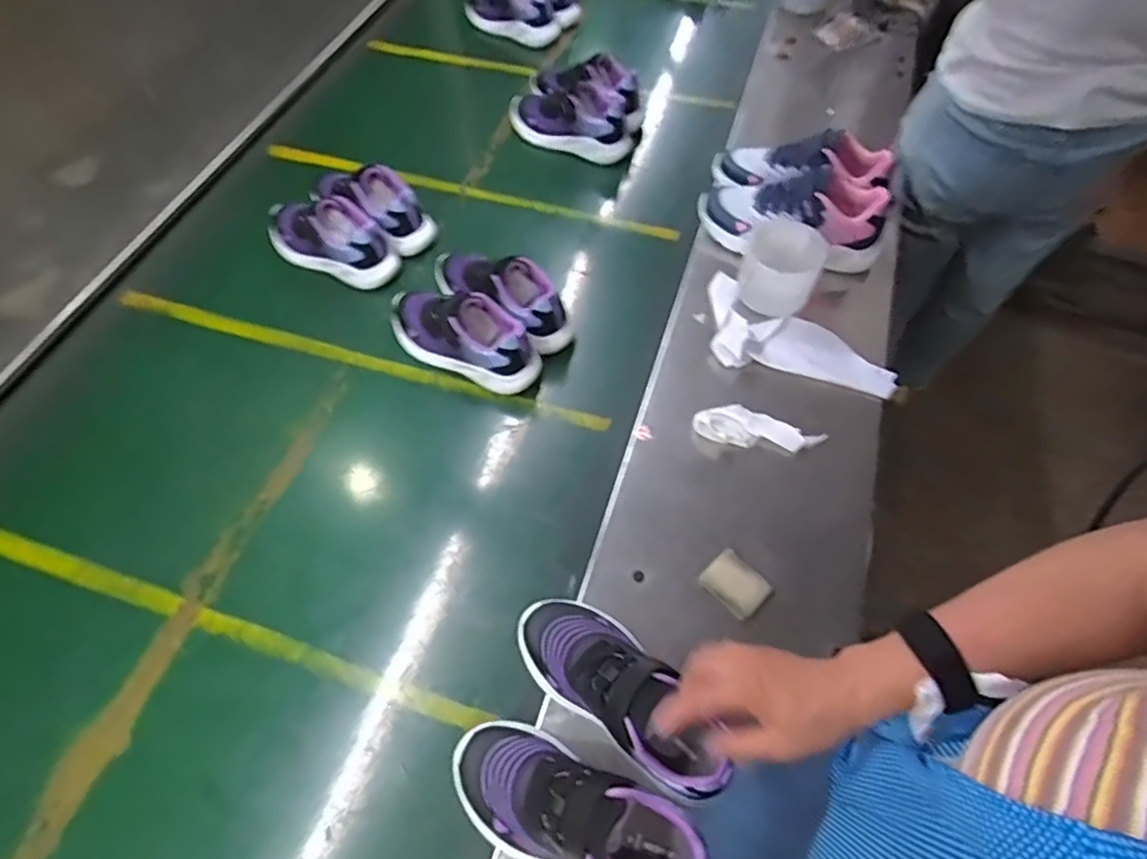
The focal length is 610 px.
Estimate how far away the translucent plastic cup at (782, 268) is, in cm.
77.6
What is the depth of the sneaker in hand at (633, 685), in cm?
51.4
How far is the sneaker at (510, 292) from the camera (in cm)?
78.0
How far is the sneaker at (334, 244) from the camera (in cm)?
85.6
